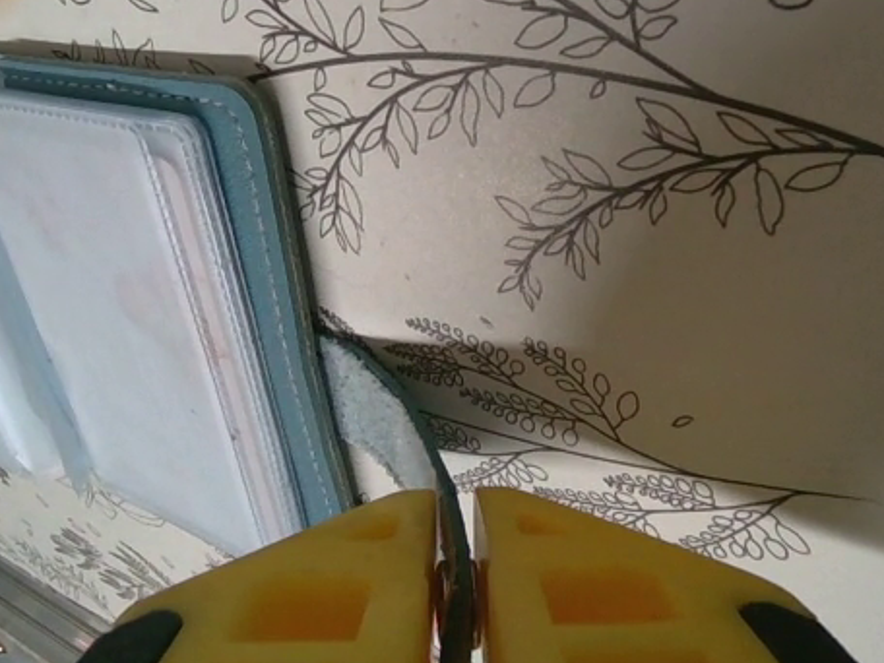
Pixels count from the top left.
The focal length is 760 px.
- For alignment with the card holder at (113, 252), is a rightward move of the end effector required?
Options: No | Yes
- No
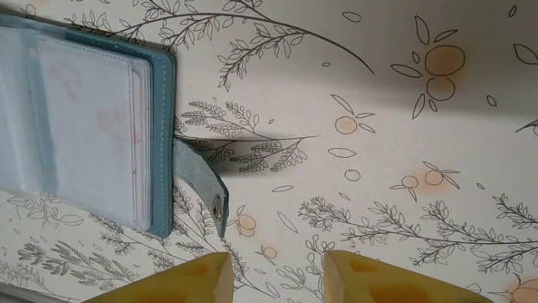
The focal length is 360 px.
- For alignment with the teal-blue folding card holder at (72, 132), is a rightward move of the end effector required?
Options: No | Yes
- No
